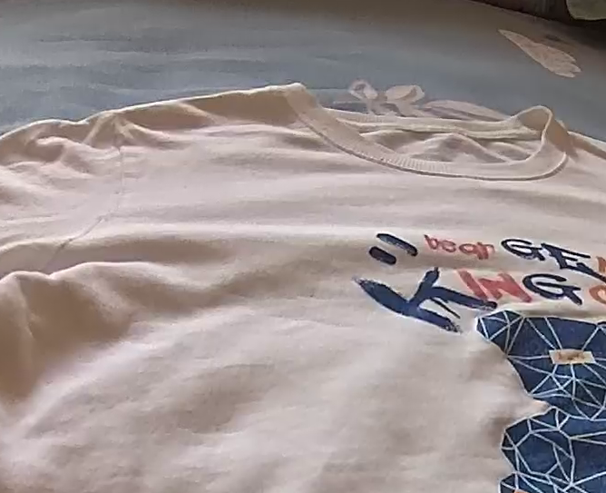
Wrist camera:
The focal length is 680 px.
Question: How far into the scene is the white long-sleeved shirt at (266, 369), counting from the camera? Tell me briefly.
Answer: The white long-sleeved shirt at (266, 369) sits 20.5 cm from the camera.

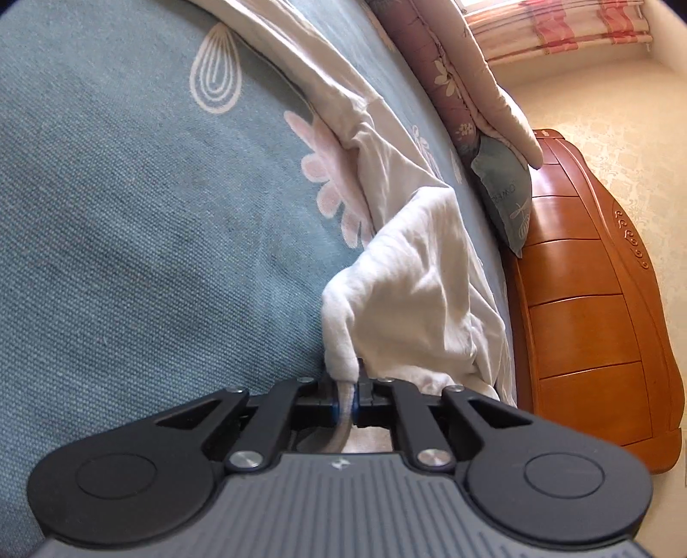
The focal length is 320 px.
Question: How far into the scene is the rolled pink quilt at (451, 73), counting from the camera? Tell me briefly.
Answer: The rolled pink quilt at (451, 73) sits 75.5 cm from the camera.

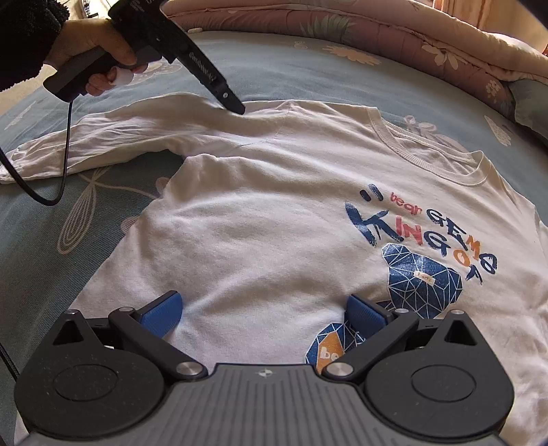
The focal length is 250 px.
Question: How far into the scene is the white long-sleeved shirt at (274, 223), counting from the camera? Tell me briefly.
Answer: The white long-sleeved shirt at (274, 223) sits 17.9 cm from the camera.

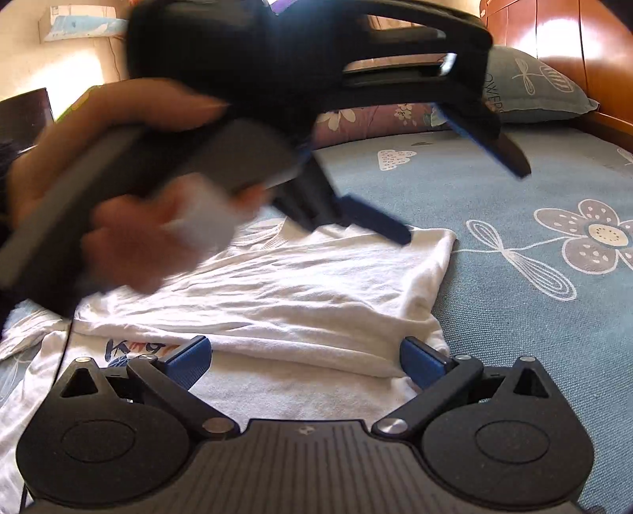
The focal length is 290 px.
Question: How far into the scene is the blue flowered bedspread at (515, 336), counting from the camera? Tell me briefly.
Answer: The blue flowered bedspread at (515, 336) sits 13.3 cm from the camera.

